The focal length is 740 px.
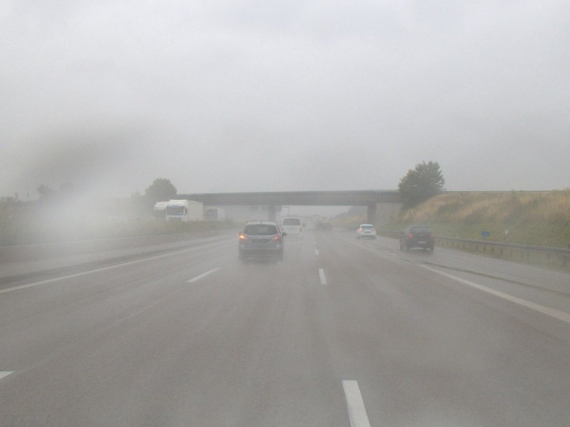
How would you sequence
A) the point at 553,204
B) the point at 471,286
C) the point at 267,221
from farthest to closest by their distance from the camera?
the point at 553,204 > the point at 267,221 > the point at 471,286

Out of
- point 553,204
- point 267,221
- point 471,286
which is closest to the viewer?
point 471,286

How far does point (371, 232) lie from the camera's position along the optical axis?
73317 millimetres

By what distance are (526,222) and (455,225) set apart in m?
21.8

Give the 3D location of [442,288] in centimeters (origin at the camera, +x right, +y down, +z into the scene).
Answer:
(365, 167, 1705)

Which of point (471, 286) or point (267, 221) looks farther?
point (267, 221)

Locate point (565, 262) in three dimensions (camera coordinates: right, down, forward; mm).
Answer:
(12030, 2018, 31375)

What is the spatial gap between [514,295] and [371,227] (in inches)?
2269

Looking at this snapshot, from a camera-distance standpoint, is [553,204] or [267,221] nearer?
[267,221]

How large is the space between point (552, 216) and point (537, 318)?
36358 millimetres

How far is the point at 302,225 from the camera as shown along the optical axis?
61545 mm

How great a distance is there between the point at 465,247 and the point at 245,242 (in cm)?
2767

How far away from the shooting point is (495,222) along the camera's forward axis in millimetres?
58318

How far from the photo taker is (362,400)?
6384 mm

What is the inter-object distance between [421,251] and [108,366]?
36052 millimetres

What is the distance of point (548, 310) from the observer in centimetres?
1305

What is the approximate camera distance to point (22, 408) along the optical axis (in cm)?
606

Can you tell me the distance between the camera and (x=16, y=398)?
6507 mm

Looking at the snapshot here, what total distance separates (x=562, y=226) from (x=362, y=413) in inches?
1557

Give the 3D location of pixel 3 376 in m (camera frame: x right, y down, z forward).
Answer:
(-2.74, 1.51, 7.27)

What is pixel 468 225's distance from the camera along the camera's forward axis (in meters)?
65.9

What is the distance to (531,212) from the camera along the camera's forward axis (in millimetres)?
52041
